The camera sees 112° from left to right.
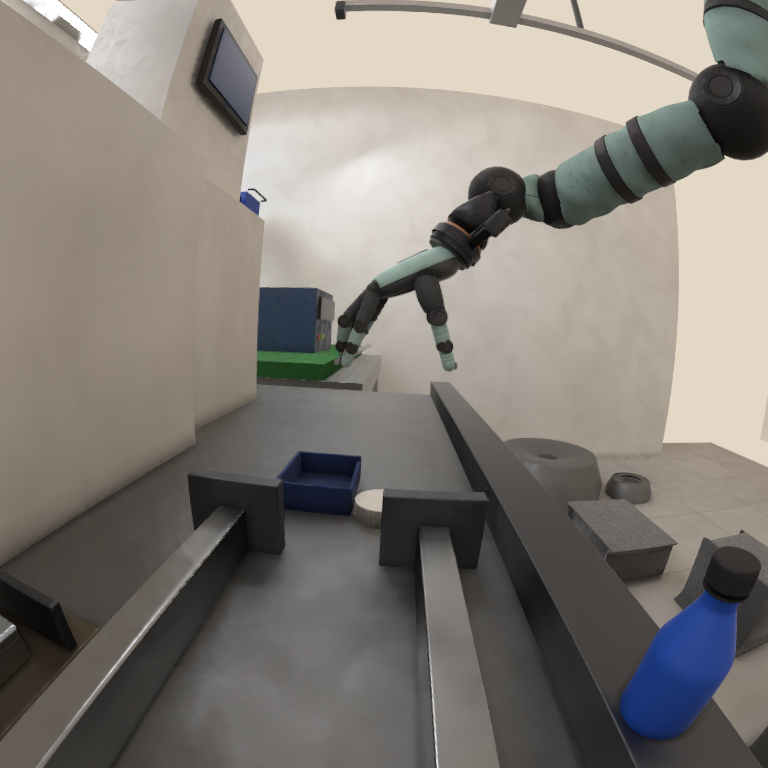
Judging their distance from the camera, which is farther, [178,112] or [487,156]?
[487,156]

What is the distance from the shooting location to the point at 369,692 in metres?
0.203

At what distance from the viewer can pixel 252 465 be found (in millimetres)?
612

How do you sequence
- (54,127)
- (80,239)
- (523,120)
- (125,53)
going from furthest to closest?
(523,120) > (125,53) > (80,239) > (54,127)

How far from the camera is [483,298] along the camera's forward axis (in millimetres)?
3104

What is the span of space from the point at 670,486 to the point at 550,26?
3.135 m

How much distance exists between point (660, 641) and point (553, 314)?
3.327 m

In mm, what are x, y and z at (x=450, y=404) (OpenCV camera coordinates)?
(168, 52, 978)

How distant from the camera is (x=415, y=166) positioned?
2.964 meters

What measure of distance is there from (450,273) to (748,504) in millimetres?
3255

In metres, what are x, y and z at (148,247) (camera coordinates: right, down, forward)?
(-0.350, -0.203, 0.485)

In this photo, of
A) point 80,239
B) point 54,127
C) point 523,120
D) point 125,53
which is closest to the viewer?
point 54,127

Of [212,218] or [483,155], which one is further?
[483,155]

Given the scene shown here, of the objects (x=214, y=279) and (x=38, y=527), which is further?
(x=214, y=279)

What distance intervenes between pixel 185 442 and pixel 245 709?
0.556 meters

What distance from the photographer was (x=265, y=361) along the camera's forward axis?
147.3cm

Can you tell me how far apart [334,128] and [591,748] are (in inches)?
148.49

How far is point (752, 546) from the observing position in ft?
3.229

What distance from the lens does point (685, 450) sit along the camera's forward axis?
3.391 meters

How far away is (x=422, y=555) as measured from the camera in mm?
302

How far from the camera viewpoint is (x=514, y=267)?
120.26 inches

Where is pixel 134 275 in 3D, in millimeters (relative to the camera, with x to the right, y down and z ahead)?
(-353, -154, 462)

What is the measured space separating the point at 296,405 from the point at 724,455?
180.41 inches
